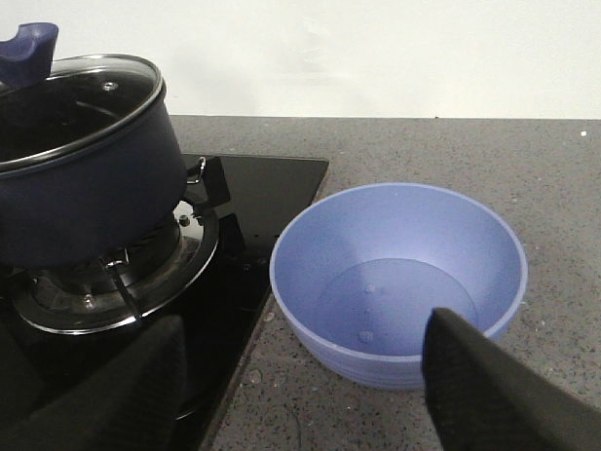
### How far does the camera sit from the blue bowl near 401,276? Round it.
35 cm

### How far does the camera sit from the spot at pixel 57,314? Round it.
37 cm

### How far does the camera sit from the spot at pixel 568,95? Round it.
50 cm

### How far does the camera sit from the spot at pixel 342,335? Round it.
32 cm

### How far does the camera sit from the spot at pixel 142,52? Round it.
60 cm

### How far does the camera sit from the spot at pixel 393,85? Round it.
54 cm

### Is the spot at pixel 436,372 nearer the camera than the spot at pixel 508,104 is?
Yes

